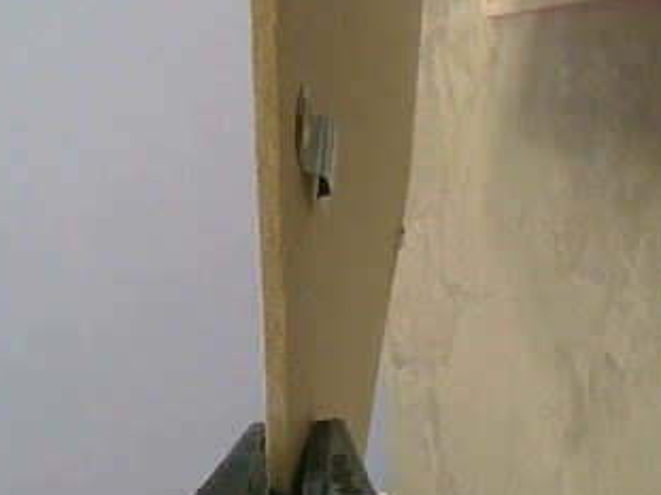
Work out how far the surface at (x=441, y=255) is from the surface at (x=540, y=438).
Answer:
155 mm
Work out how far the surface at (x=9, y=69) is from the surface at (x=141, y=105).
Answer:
94 mm
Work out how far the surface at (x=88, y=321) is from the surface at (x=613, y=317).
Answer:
382 mm
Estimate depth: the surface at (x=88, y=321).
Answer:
684 mm
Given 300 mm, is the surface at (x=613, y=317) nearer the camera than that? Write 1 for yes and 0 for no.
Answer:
0
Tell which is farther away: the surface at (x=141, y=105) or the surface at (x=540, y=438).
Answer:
The surface at (x=141, y=105)
